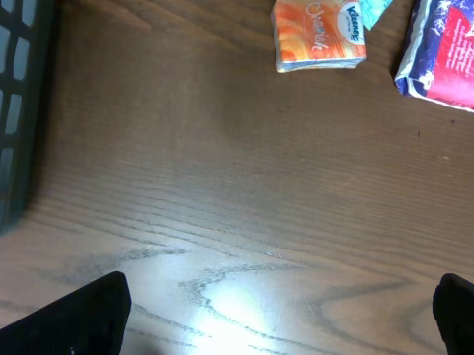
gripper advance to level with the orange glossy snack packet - 21 cm
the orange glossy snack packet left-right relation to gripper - right
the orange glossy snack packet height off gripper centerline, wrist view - 7 cm up
